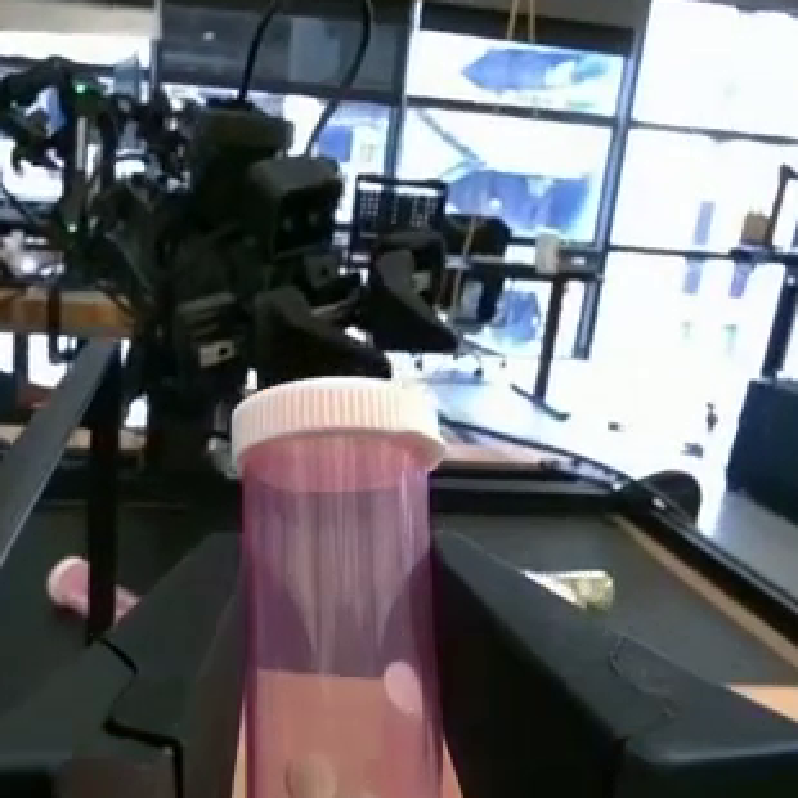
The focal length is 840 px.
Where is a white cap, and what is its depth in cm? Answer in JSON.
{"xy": [338, 420], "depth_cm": 9.7}
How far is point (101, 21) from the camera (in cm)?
364.1
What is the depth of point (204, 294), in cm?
49.9
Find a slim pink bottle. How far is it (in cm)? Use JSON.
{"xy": [338, 673], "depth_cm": 9.0}
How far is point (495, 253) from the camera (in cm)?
373.9
